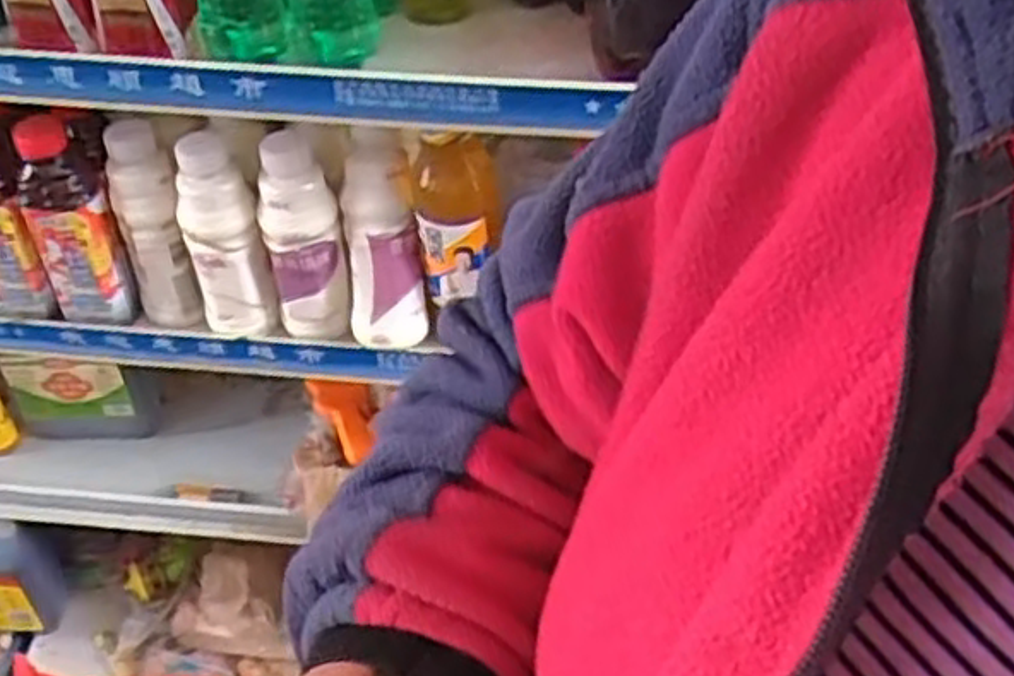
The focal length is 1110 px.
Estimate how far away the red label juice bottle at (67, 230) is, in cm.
98.3
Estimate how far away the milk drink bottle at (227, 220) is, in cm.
95.7
